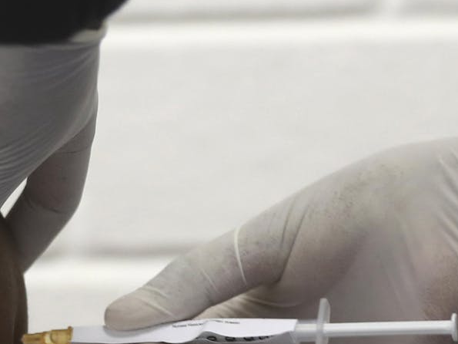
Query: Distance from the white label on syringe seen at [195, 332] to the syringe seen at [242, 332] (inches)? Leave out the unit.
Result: 0.8
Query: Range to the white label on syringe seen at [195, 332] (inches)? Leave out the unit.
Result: 18.4
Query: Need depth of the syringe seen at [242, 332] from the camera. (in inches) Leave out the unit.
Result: 17.9
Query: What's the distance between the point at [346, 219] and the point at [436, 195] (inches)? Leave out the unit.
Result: 1.3
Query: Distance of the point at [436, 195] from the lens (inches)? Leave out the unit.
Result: 19.7
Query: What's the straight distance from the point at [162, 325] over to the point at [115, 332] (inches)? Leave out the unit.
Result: 0.7
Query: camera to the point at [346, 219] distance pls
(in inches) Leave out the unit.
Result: 20.0
